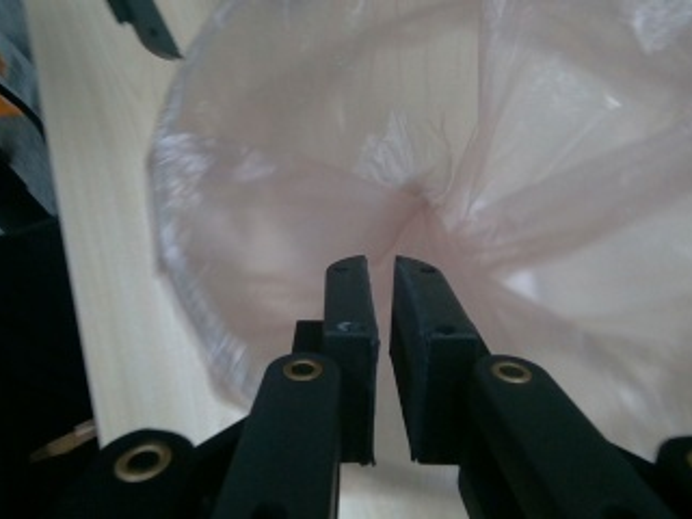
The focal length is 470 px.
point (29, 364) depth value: 35.5 centimetres.
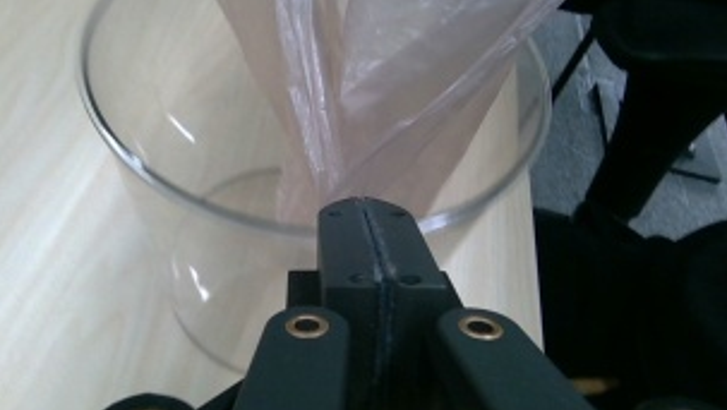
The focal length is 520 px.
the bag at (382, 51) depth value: 17.5 centimetres.
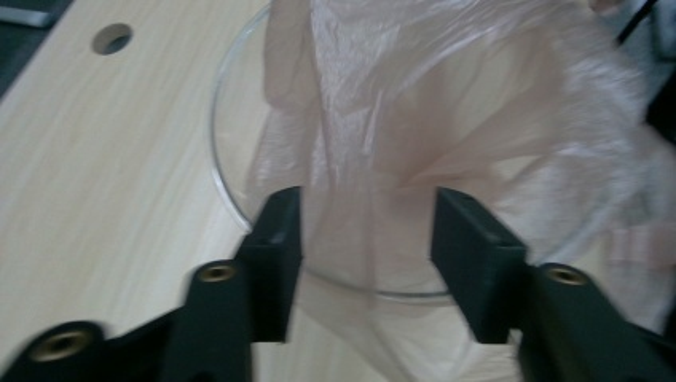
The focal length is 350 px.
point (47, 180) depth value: 33.3 centimetres.
